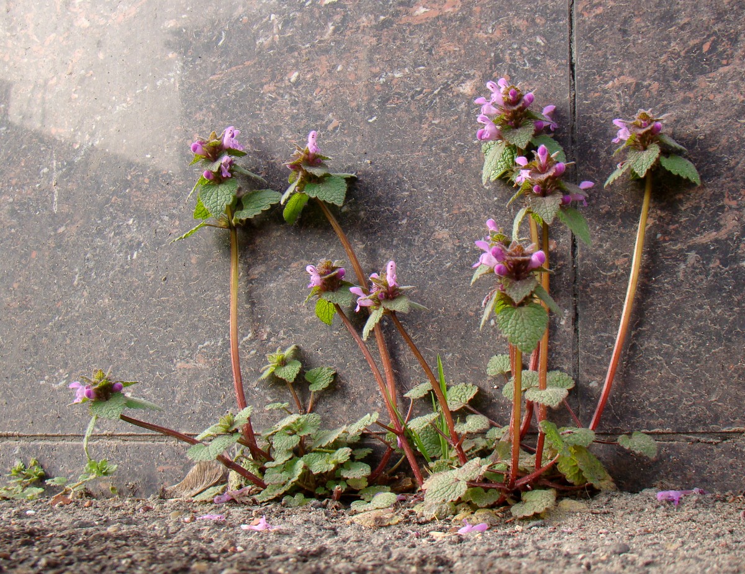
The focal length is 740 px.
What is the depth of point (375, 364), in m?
0.318
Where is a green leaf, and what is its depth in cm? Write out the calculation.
Pixel: (523, 325)
Edges: (496, 319), (544, 330)
Size in pixels = √((544 − 496)² + (330 − 319)²) = 49 px
True size ≈ 1.5 cm
Distance from the camera = focal length × true size / size in pixels = 740 × 1.5 / 49 = 22.7 cm
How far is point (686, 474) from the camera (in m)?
0.278
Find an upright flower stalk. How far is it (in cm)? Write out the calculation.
Pixel: (641, 165)
Edges: (593, 429), (654, 116)
Size in pixels = √((654 − 593)² + (429 − 116)²) = 319 px
True size ≈ 11.9 cm
Distance from the camera = focal length × true size / size in pixels = 740 × 11.9 / 319 = 27.6 cm
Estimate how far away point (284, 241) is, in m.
0.342
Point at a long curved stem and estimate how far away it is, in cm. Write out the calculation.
Pixel: (626, 306)
Edges: (595, 429), (650, 174)
Size in pixels = √((650 − 595)² + (429 − 174)²) = 261 px
True size ≈ 9.9 cm
Distance from the camera = focal length × true size / size in pixels = 740 × 9.9 / 261 = 28.1 cm
